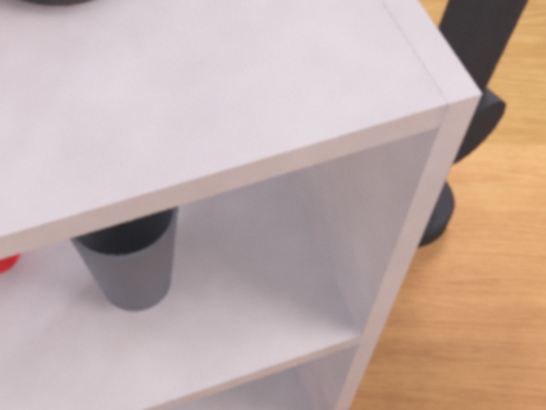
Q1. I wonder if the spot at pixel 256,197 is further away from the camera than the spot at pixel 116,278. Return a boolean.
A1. true

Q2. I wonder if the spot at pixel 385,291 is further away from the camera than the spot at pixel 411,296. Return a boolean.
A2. false

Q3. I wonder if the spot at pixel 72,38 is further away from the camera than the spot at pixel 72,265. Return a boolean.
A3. false

